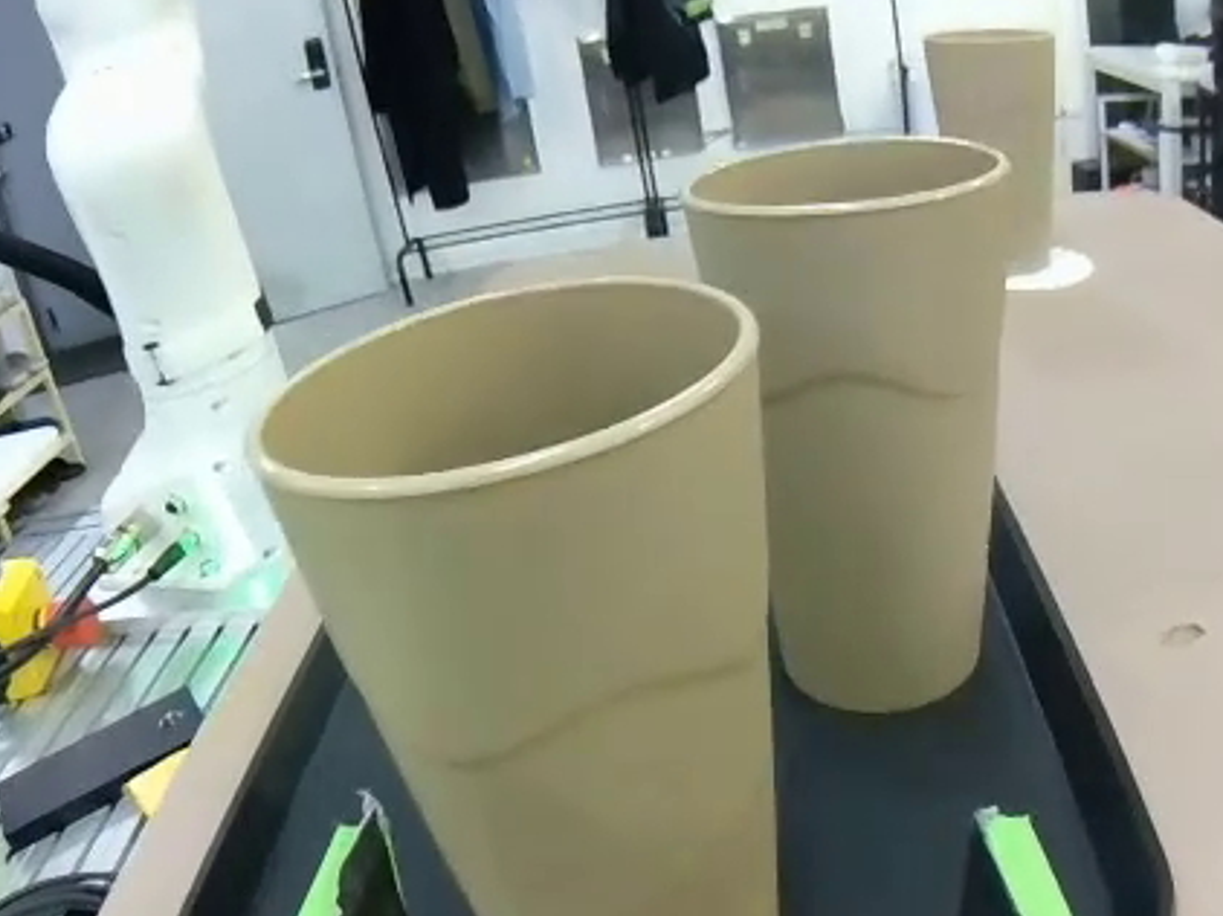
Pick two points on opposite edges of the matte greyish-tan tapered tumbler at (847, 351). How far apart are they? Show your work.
Actual size ≈ 17.0 cm
Endpoints: (847, 143), (847, 708)
Size in the image = 708 - 143 = 565 px
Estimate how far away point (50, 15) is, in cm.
54.8
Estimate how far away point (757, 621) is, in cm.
17.9
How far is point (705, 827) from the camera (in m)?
0.19
